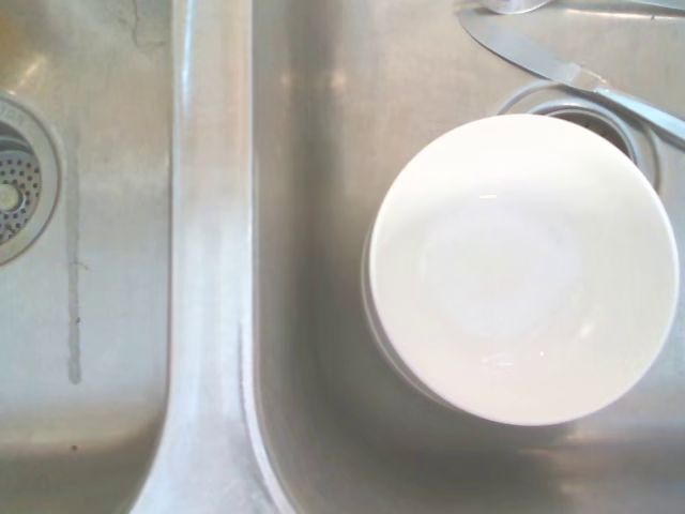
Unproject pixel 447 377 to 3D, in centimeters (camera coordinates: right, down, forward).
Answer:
(5.0, 6.1, 33.5)

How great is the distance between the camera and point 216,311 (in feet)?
0.74

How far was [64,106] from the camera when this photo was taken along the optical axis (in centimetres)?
43.7

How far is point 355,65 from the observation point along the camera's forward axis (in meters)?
0.44

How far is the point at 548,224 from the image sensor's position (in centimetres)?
35.0

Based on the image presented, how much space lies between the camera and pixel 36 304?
1.403 ft

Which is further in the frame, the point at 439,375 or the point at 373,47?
the point at 373,47

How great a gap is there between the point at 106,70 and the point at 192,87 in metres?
0.24

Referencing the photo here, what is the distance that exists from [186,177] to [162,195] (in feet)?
0.70

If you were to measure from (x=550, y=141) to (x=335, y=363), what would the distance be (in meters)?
0.20

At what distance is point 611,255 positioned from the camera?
34.1cm

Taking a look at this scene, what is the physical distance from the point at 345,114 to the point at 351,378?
17.9cm

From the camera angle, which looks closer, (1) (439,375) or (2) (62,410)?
(1) (439,375)

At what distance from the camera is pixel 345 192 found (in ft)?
1.43

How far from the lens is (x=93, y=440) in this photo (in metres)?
0.42

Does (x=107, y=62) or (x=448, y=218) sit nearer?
(x=448, y=218)

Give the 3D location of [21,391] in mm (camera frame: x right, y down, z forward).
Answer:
(-216, 86, 424)

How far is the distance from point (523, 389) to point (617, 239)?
0.303 feet

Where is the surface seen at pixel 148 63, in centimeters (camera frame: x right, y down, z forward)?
(-13.8, -13.4, 43.9)

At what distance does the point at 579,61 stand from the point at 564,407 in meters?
0.25

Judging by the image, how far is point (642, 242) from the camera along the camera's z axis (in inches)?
13.28
